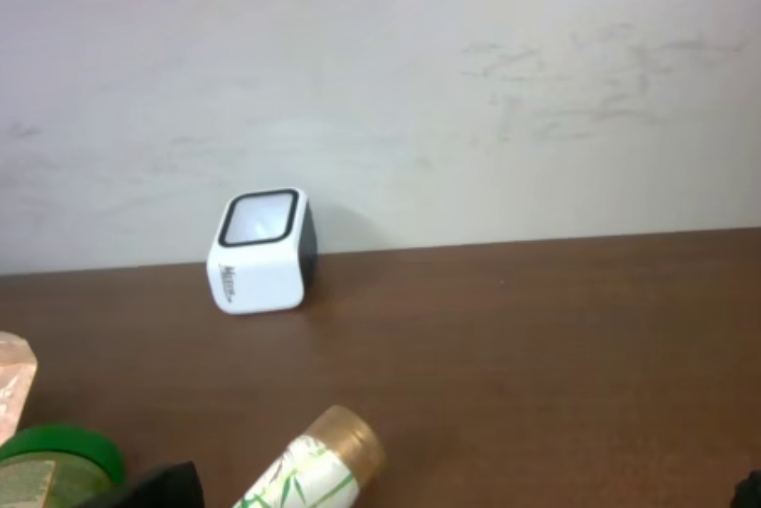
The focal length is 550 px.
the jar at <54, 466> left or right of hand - left
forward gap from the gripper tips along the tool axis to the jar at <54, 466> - 14.5cm
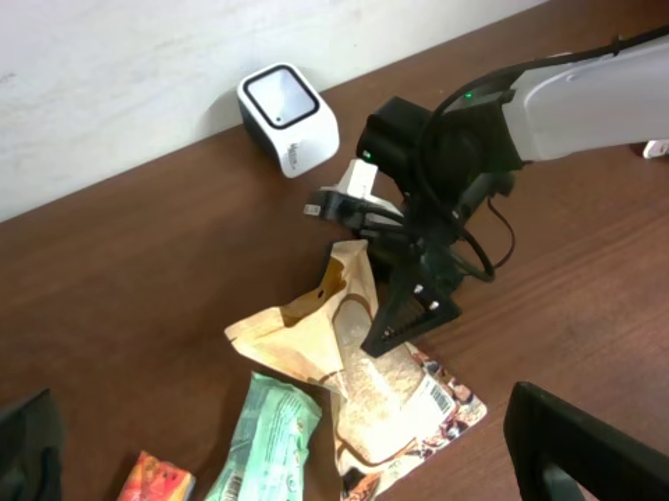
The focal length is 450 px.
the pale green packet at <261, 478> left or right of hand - left
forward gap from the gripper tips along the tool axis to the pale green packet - 16.5cm
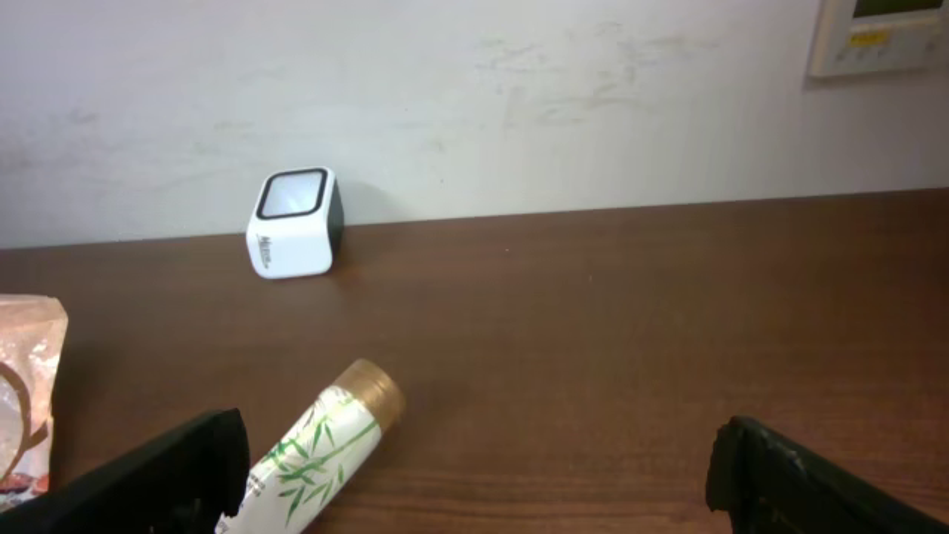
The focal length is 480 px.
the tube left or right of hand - left
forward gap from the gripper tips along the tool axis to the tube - 12.6cm
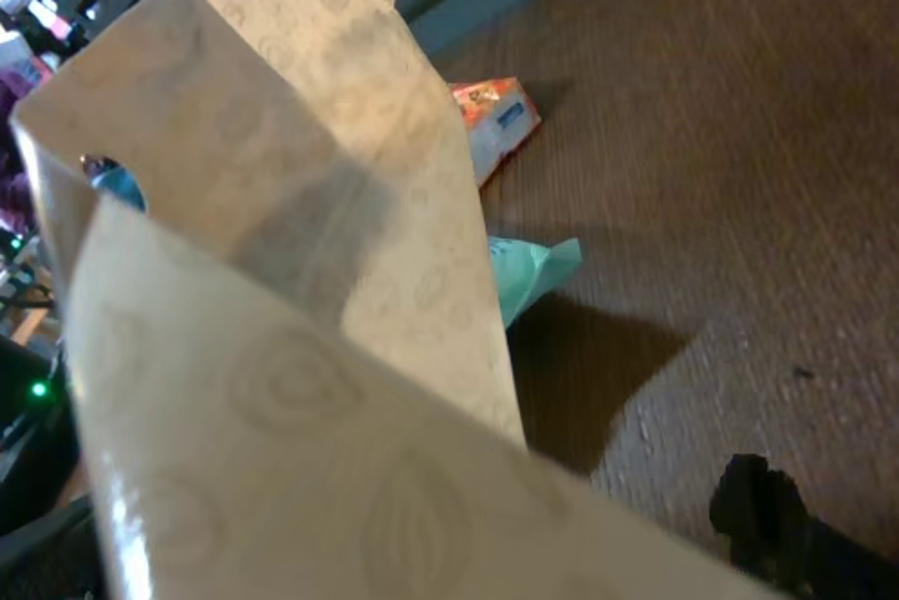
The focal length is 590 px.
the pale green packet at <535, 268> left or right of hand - right
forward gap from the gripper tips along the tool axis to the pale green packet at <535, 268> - 7.6cm
